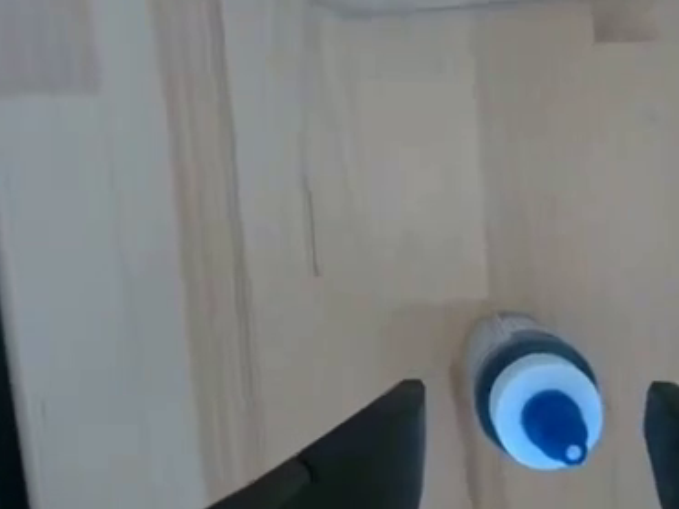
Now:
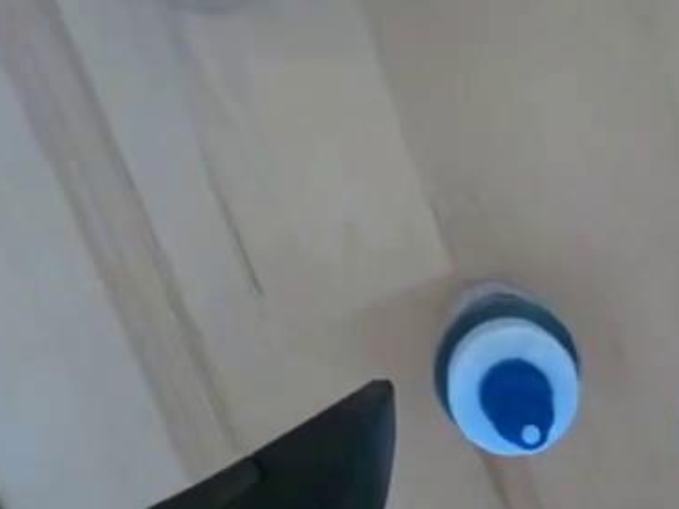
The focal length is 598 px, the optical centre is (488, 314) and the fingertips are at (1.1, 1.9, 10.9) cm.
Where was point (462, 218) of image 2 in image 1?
[510, 254]
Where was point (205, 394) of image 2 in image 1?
[240, 358]
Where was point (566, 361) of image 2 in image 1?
[596, 400]
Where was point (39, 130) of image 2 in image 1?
[165, 71]
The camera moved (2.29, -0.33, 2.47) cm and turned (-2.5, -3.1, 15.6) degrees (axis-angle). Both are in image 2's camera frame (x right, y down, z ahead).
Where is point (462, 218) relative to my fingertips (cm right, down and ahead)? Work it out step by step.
Same point in image 1: (510, 254)
Lens distortion: small
Corrected for the turn = (510, 254) rotated by (2.5, 3.1, -15.6) degrees = (522, 219)
Shift in x = 522 − 462 = 60 px
Pixels from centre = 522 − 488 = 34 px
Depth = (focal length × move right − pixels from centre × move ahead) ÷ shift = (598 × 2.29 − 34 × 2.47) ÷ 60 = (1369.42 − 83.98) ÷ 60 = 1285.44 ÷ 60 = 21.4 cm
Right of the camera = (x − centre x) × depth ÷ focal length = (462 − 488) × 21.4 ÷ 598 = -0.9 cm
Down from the camera = (y − centre y) × depth ÷ focal length = (218 − 314) × 21.4 ÷ 598 = -3.4 cm
Offset = (right, down, depth) − fingertips = (-0.9, -3.4, 21.4) − (1.1, 1.9, 10.9) = (-2.0, -5.3, 10.5) cm
Between the fingers? no
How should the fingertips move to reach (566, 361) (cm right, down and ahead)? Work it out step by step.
Same point in image 1: (596, 400)
Lens distortion: small
Corrected for the turn = (596, 400) rotated by (2.5, 3.1, -15.6) degrees = (645, 338)
Shift in x = 645 − 566 = 79 px
Pixels from centre = 645 − 488 = 157 px
Depth = (focal length × move right − pixels from centre × move ahead) ÷ shift = (598 × 2.29 − 157 × 2.47) ÷ 79 = (1369.42 − 387.79) ÷ 79 = 981.63 ÷ 79 = 12.4 cm
Right of the camera = (x − centre x) × depth ÷ focal length = (566 − 488) × 12.4 ÷ 598 = 1.6 cm
Down from the camera = (y − centre y) × depth ÷ focal length = (361 − 314) × 12.4 ÷ 598 = 1.0 cm
Offset = (right, down, depth) − fingertips = (1.6, 1.0, 12.4) − (1.1, 1.9, 10.9) = (0.5, -0.9, 1.5) cm
Between the fingers? no
